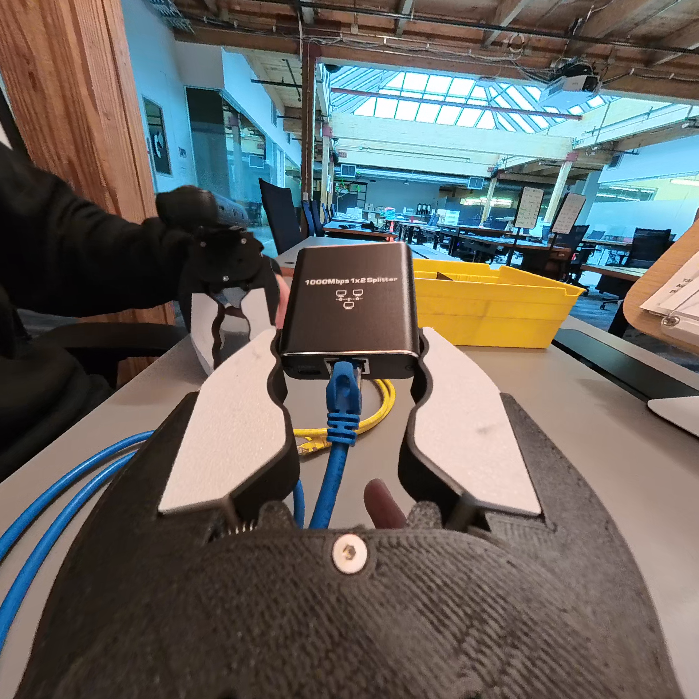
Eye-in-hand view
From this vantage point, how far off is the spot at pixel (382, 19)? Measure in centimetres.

Around 391.4 centimetres.

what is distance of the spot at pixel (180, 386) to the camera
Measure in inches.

Looks like 11.7 inches.

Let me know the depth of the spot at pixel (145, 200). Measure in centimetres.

78.7 centimetres.

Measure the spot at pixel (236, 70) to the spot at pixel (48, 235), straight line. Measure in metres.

About 6.247 metres, straight-line.

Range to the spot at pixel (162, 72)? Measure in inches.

Its depth is about 151.6 inches.

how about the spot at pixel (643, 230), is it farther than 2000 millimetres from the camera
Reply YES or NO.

YES.

